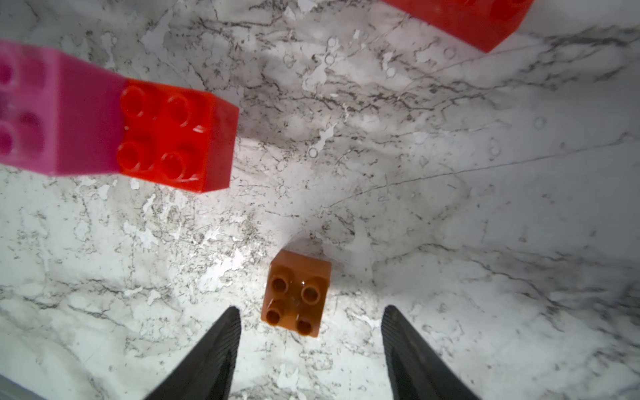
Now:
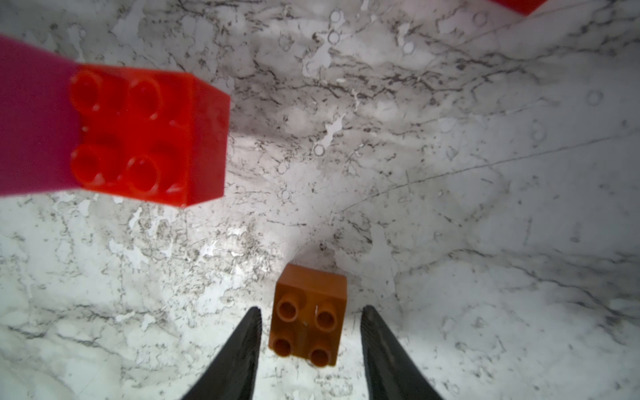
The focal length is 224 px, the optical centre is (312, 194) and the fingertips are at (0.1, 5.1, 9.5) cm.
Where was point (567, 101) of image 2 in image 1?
[518, 124]
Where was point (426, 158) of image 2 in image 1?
[402, 165]
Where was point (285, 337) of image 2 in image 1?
[275, 309]
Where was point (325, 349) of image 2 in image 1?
[309, 320]
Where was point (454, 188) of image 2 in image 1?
[424, 191]
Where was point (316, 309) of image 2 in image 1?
[303, 285]
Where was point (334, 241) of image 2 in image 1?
[322, 231]
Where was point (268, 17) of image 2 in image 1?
[275, 38]
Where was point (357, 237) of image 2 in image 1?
[342, 229]
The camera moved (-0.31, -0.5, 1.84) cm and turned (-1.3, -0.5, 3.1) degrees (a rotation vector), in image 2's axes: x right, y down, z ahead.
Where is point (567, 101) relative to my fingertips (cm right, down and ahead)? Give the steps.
In image 1: (518, 124)
Lens distortion: small
Without the rotation = (518, 124) rotated by (1.3, 0.5, -3.1) degrees = (519, 106)
Shift in x = 519 - 567 = -48 px
Pixels from centre = 519 - 312 = 207 px
Depth = (focal length * move right - pixels from centre * move ahead) / shift = (224 * (-0.31) - 207 * 1.84) / (-48) = (-69.44 - 380.88) / (-48) = -450.32 / (-48) = 9.4 cm
Right of the camera ~ 10.8 cm
Down from the camera ~ -3.6 cm
From the fingertips = (right, down, depth) - fingertips = (10.8, -3.6, 9.4) - (0.1, 5.1, 9.5) = (10.7, -8.7, -0.1) cm
Between the fingers? no
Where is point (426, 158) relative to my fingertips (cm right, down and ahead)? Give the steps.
In image 1: (402, 165)
Lens distortion: small
Without the rotation = (402, 165) rotated by (1.3, 0.5, -3.1) degrees = (403, 155)
Shift in x = 403 - 426 = -23 px
Pixels from centre = 403 - 312 = 91 px
Depth = (focal length * move right - pixels from centre * move ahead) / shift = (224 * (-0.31) - 91 * 1.84) / (-23) = (-69.44 - 167.44) / (-23) = -236.88 / (-23) = 10.3 cm
Right of the camera ~ 5.3 cm
Down from the camera ~ -1.5 cm
From the fingertips = (right, down, depth) - fingertips = (5.3, -1.5, 10.3) - (0.1, 5.1, 9.5) = (5.2, -6.6, 0.8) cm
Between the fingers? no
